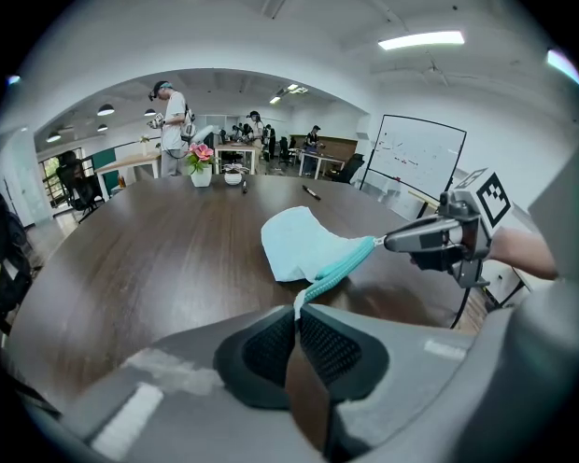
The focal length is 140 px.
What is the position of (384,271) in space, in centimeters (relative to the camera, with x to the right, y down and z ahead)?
(18.3, 7.7, 23.6)

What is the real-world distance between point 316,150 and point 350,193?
3.843m

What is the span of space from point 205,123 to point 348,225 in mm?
5824

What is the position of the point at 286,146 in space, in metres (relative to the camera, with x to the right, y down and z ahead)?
(-0.133, -3.186, 4.801)

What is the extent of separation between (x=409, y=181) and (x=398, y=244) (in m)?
1.963

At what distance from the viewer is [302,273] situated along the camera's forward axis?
17.9cm

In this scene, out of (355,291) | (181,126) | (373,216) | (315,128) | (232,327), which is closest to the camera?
(232,327)

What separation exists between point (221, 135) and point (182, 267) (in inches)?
159.34

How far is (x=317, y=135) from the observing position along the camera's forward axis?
4.150 metres

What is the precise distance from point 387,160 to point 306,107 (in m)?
4.549

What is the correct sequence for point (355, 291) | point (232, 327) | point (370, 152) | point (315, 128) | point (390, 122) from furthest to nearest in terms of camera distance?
point (315, 128) > point (370, 152) > point (390, 122) > point (355, 291) > point (232, 327)

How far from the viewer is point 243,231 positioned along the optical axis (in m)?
0.279

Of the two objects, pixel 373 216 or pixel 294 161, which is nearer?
pixel 373 216

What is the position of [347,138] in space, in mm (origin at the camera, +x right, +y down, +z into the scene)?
(1568, -2542, 3277)

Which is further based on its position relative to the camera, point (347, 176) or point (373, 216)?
point (347, 176)

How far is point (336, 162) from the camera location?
12.139 ft

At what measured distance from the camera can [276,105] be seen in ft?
14.197

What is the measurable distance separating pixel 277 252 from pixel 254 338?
0.436ft

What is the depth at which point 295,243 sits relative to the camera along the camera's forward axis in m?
0.190

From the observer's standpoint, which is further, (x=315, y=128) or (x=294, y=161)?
(x=294, y=161)

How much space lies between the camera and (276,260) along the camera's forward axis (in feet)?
0.631

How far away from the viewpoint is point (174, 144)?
119.9cm

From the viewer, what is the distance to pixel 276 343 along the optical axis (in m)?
0.078
